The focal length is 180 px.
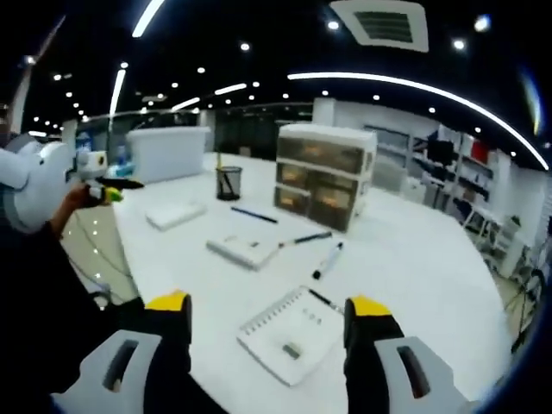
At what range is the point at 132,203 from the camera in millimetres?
479

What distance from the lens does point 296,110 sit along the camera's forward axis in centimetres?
488.7

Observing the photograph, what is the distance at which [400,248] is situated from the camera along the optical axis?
1.207ft

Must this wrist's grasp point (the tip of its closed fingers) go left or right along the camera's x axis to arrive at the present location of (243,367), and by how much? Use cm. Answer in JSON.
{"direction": "left", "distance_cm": 3.9}

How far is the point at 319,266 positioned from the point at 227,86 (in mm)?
5500

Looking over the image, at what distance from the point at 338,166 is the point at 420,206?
79.0 centimetres

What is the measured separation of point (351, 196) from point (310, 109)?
5.478m

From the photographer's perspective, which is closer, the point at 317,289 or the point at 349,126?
the point at 317,289

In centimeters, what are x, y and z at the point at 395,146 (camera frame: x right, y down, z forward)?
(330.0, -178.5, 378.6)

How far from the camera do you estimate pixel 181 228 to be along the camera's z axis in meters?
0.377

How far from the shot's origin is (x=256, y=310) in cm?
21.2

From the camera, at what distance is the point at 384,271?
0.293 metres

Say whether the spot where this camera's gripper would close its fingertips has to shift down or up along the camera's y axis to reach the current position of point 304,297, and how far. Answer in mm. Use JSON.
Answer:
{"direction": "down", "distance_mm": 56}

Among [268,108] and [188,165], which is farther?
[268,108]

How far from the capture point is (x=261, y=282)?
10.24 inches

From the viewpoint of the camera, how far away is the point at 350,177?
0.363 m

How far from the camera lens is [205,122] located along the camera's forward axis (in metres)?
5.423

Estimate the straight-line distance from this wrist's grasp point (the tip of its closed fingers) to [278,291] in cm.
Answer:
13.2

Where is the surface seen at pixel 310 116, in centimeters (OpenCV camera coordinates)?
(120.7, -290.9, 487.0)

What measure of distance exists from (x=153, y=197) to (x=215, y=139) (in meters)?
6.054

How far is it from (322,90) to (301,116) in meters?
1.058

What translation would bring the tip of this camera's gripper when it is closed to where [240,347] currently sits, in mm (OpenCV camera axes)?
(-45, 91, 32)

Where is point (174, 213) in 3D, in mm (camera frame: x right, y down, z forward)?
(-239, 0, 412)

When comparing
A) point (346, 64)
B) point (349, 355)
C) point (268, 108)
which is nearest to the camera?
point (349, 355)

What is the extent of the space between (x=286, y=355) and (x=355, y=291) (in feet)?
0.515

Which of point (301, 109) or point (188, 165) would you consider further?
point (301, 109)

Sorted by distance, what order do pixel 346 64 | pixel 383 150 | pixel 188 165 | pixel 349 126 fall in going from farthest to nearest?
pixel 349 126 → pixel 383 150 → pixel 346 64 → pixel 188 165
